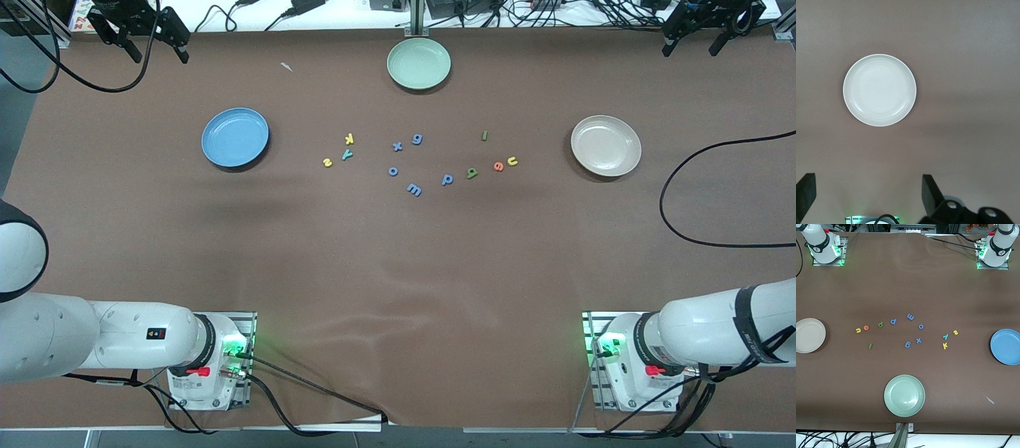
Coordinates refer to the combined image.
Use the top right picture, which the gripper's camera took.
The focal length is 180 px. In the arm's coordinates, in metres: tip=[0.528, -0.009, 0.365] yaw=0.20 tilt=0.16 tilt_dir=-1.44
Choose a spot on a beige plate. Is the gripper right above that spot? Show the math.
Beige plate: pixel (879, 90)
Going straight down, the gripper lands at: (878, 98)
Offset right in the picture ~ 0.003 m
Offset up in the picture ~ 0.024 m
Picture right, in the arm's axes = (cos(yaw), sin(yaw)) = (cos(0.20), sin(0.20)) = (0.980, 0.199)
Picture up, in the arm's axes = (-sin(yaw), cos(yaw)) = (-0.199, 0.980)
Move = offset right * picture right + offset up * picture up = 0.003 * (0.980, 0.199) + 0.024 * (-0.199, 0.980) = (-0.002, 0.024) m
Target = tip + move = (0.528, -0.009) + (-0.002, 0.024) = (0.526, 0.015) m
Length of the move = sqrt((-0.002)**2 + 0.024**2) = 0.024 m
Lined up (within 0.02 m)? 0.024 >= 0.02, so no
